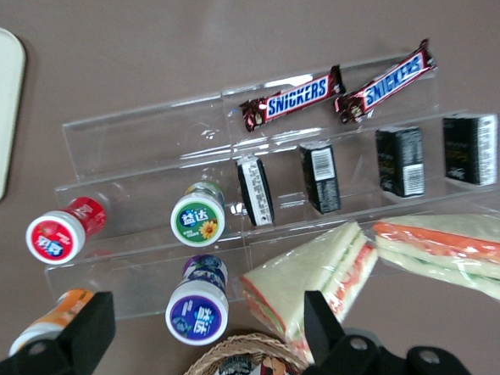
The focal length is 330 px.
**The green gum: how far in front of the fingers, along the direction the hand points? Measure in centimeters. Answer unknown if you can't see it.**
17.8 cm

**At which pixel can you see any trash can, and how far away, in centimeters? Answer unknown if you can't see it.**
unknown

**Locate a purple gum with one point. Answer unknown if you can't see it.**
[197, 311]

